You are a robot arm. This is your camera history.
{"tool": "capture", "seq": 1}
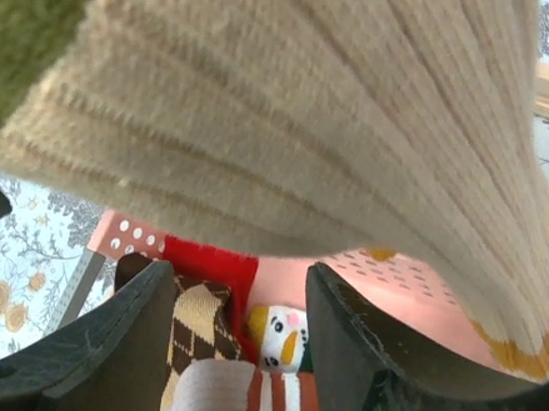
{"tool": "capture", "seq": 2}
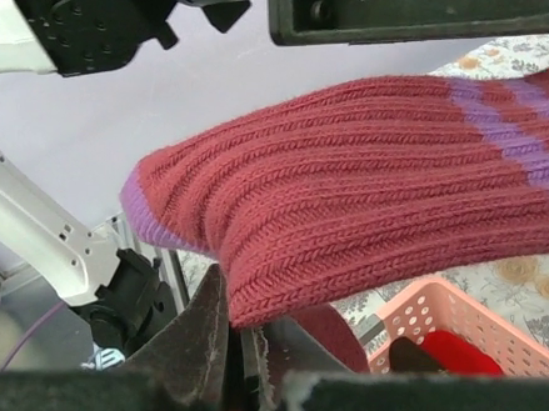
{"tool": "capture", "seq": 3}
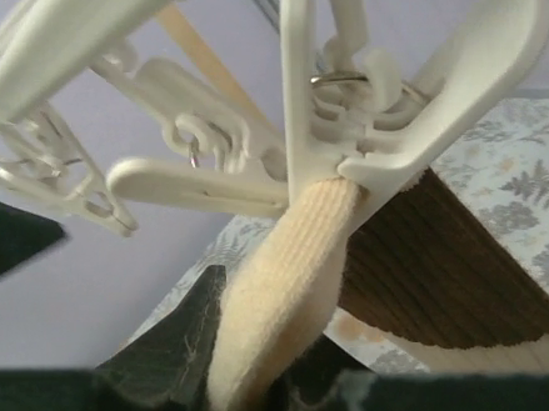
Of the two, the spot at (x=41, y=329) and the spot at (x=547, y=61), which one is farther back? The more distant is the spot at (x=41, y=329).
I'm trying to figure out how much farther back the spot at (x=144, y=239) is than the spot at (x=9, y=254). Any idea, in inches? Looks like 22.8 in.
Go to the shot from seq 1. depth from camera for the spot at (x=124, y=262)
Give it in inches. The camera is 15.7 in from the spot at (x=124, y=262).
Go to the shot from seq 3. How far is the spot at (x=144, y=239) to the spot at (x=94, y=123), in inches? roughly 8.4 in
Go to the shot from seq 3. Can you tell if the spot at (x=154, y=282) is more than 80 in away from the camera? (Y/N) N.
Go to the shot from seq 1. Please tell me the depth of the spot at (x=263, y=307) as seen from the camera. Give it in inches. Estimated at 15.4 in.
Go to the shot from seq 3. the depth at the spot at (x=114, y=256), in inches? The camera is 35.2 in from the spot at (x=114, y=256).
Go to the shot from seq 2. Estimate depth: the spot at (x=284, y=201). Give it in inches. 4.3 in or so.
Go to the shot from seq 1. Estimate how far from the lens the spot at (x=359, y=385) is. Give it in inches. It's roughly 3.3 in from the lens.
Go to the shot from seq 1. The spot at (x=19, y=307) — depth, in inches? That's 20.1 in.
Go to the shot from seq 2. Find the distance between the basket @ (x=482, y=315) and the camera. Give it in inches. I'd estimate 17.7 in.
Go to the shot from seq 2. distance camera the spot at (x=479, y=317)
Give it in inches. I'd estimate 17.9 in.
